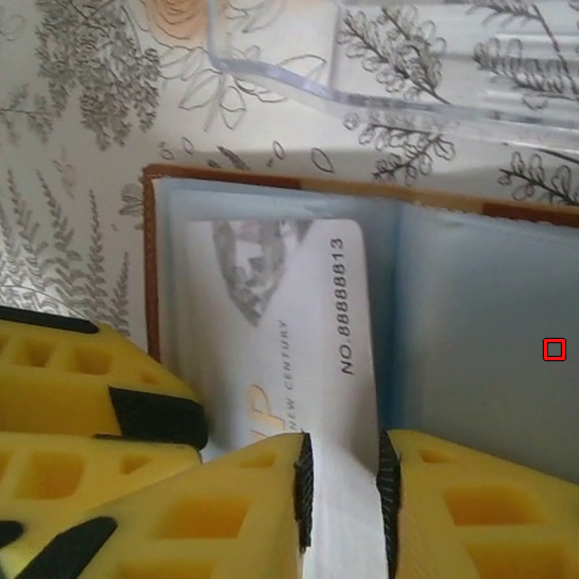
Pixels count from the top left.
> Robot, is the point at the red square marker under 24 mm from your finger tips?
no
